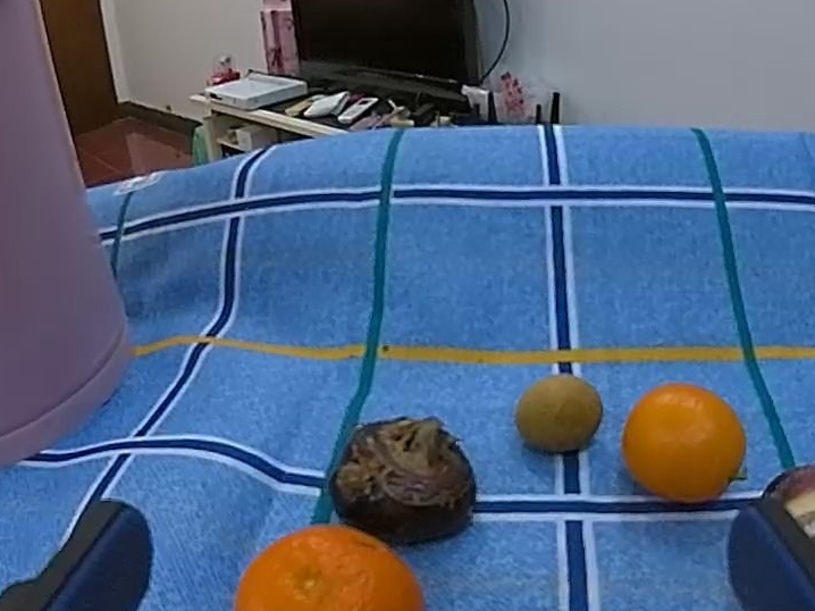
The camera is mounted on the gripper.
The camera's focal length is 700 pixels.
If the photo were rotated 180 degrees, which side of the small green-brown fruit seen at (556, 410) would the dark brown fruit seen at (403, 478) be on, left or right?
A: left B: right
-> B
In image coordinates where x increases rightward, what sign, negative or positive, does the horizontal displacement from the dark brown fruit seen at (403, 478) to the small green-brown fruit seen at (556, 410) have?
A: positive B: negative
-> A
